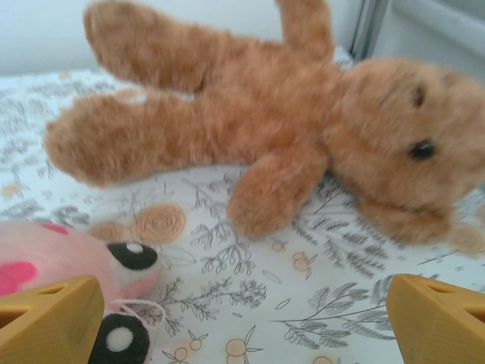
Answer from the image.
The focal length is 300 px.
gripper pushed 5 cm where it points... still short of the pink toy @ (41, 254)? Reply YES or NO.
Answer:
NO
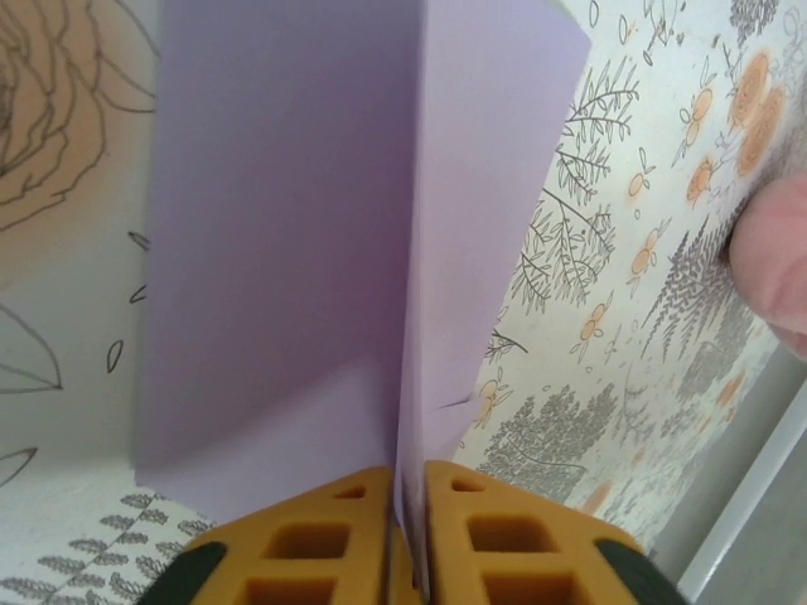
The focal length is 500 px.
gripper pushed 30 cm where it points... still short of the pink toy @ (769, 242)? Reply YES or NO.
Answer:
NO
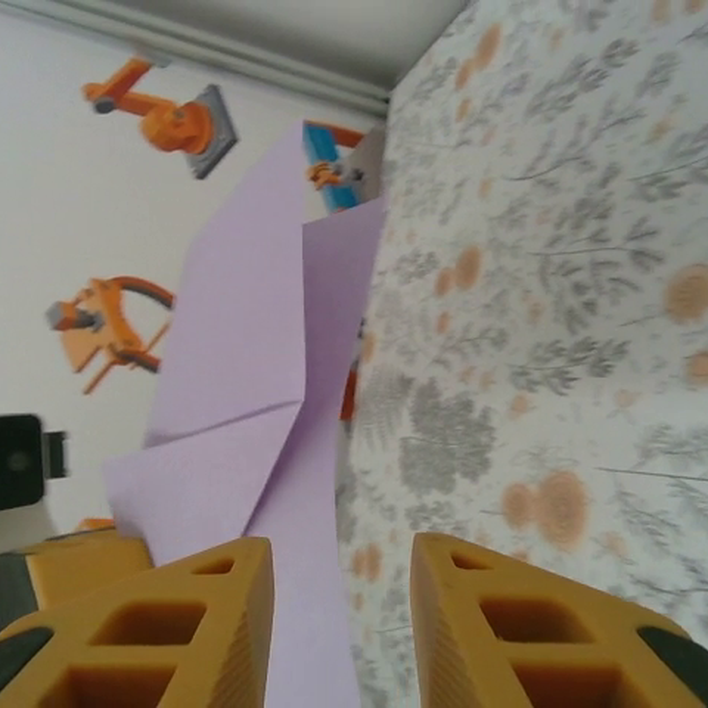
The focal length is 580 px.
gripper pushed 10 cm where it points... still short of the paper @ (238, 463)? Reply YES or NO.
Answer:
NO
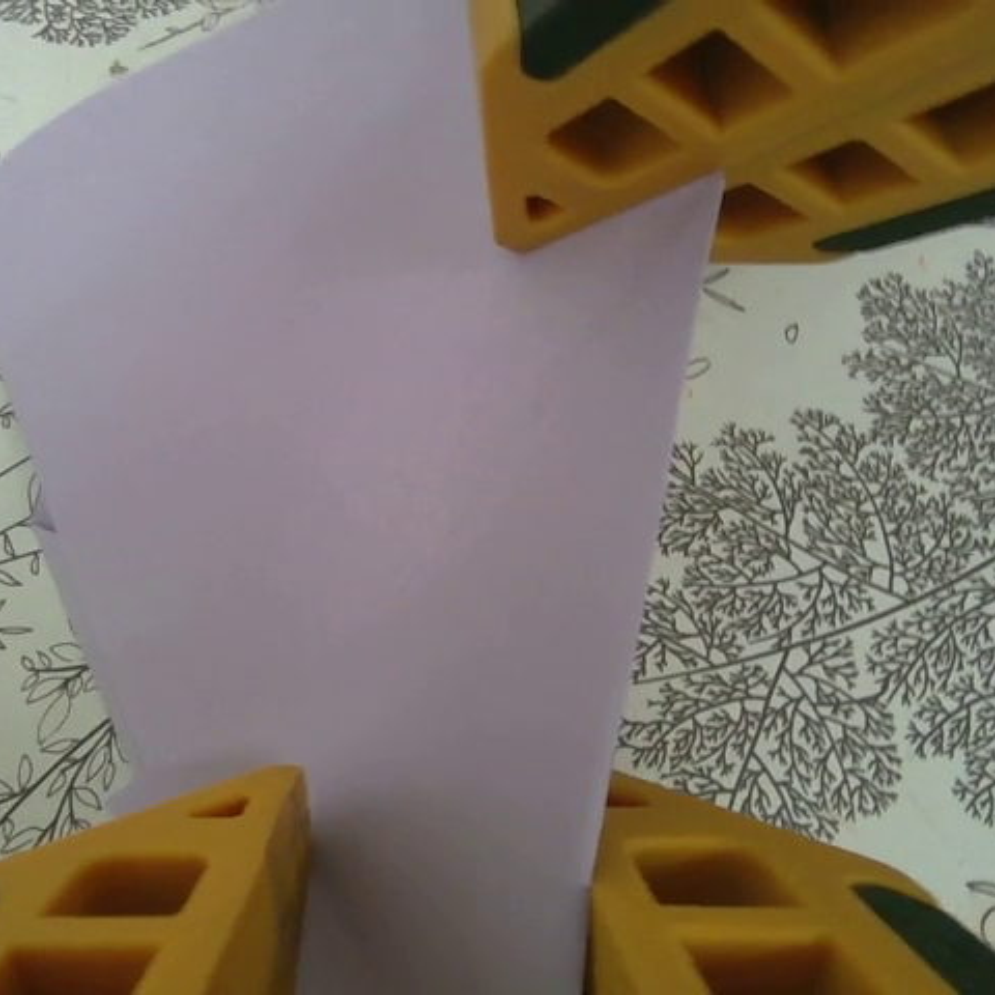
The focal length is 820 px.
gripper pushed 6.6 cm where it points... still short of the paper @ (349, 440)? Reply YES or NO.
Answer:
NO
